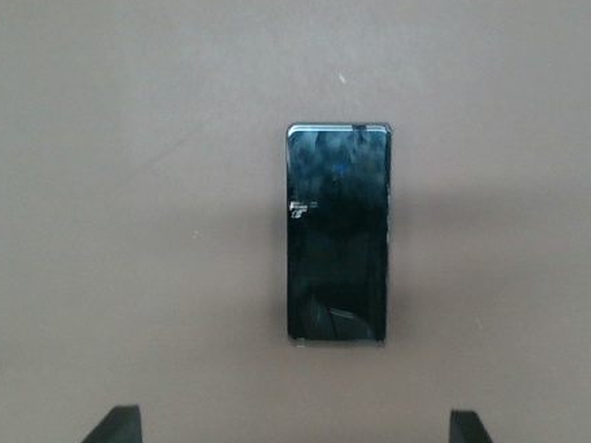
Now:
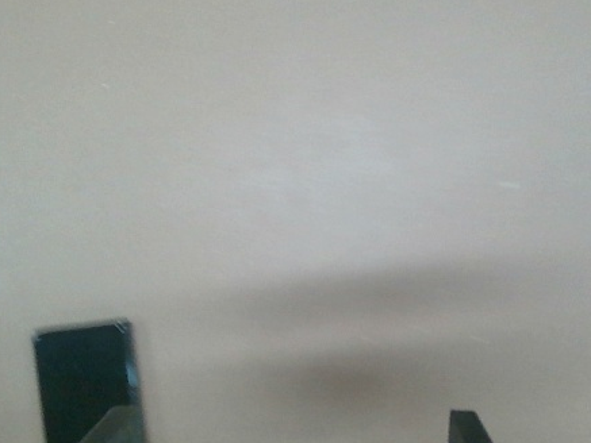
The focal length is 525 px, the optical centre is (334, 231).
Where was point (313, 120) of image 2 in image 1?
[133, 1]
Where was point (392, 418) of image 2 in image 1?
[220, 322]
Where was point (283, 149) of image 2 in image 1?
[101, 32]
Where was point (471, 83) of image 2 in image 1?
out of view
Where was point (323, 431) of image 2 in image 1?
[150, 333]
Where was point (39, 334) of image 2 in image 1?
out of view
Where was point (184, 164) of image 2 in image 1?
out of view
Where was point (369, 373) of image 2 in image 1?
[196, 277]
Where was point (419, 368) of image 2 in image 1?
[248, 273]
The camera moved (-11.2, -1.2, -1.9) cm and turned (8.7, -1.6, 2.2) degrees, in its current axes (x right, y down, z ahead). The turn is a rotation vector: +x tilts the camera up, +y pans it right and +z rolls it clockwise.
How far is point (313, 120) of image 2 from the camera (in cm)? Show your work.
Match in image 1: (133, 1)
Lens distortion: small
With the camera's turn undone = (133, 1) rotated by (-8.7, 1.6, -2.2) degrees = (153, 99)
Parallax in x = 153 - 313 = -160 px
Pixels from centre = 153 - 334 = -181 px
Depth = (focal length * move right - pixels from centre * move ahead) / parallax = (525 * (-11.2) - (-181) * (-1.9)) / (-160) = (-5880 - 343.9) / (-160) = -6223.9 / (-160) = 38.9 cm
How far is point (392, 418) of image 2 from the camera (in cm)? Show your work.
Match in image 1: (220, 322)
Lens distortion: small
With the camera's turn undone = (220, 322) rotated by (-8.7, 1.6, -2.2) degrees = (236, 410)
Parallax in x = 236 - 392 = -156 px
Pixels from centre = 236 - 334 = -98 px
Depth = (focal length * move right - pixels from centre * move ahead) / parallax = (525 * (-11.2) - (-98) * (-1.9)) / (-156) = (-5880 - 186.2) / (-156) = -6066.2 / (-156) = 38.9 cm
